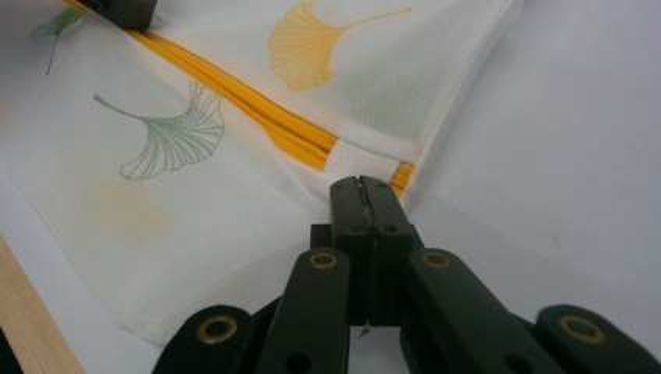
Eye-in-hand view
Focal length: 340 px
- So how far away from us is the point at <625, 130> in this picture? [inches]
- Approximately 4.0 inches
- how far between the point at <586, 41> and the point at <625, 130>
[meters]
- Approximately 0.036 meters
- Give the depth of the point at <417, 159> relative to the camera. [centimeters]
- Approximately 9.5 centimeters
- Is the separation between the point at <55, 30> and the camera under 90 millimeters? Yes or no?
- No
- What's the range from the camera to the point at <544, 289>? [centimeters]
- Approximately 9.0 centimeters
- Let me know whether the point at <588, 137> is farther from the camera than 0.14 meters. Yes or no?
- No
